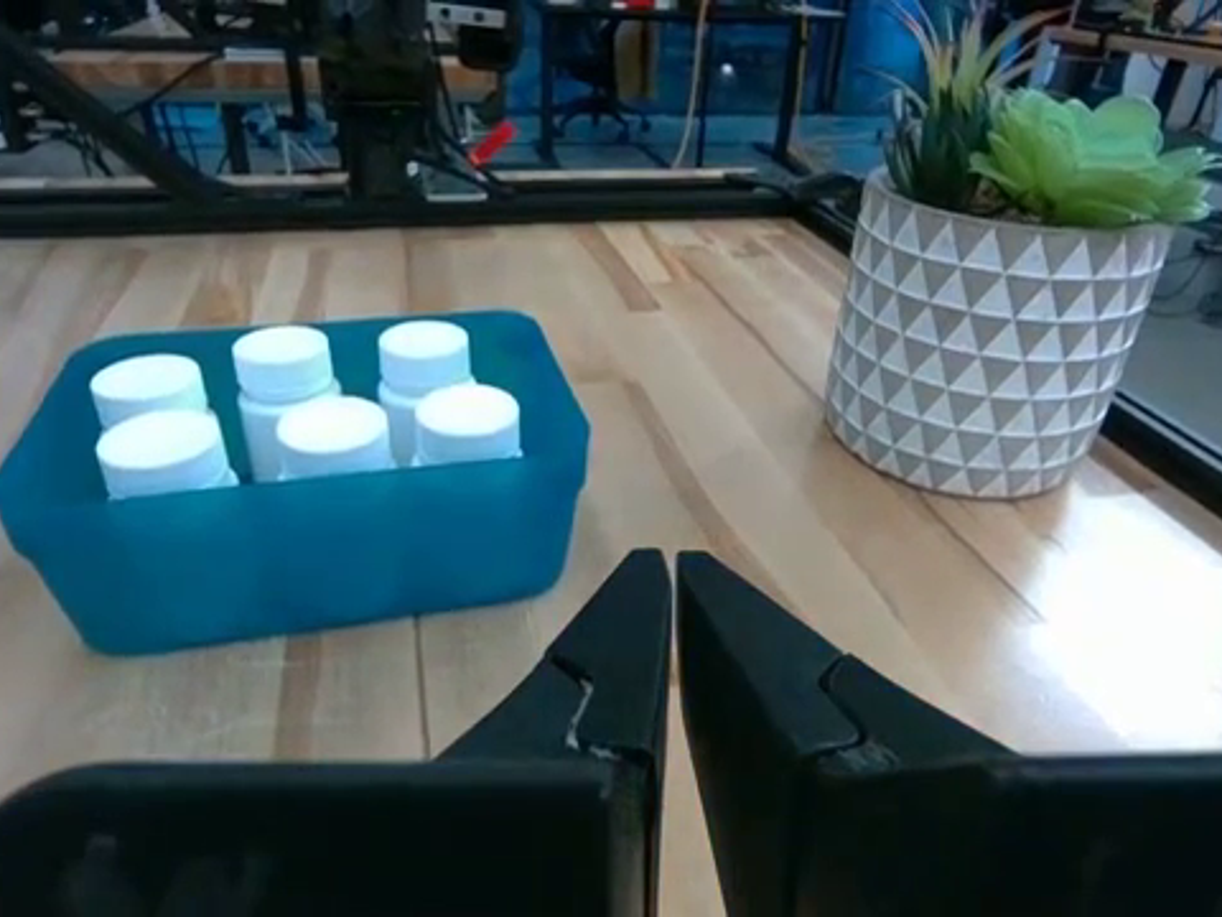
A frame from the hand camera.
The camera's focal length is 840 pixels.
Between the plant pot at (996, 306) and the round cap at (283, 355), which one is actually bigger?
plant pot
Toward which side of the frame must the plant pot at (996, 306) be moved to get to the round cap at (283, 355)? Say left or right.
left
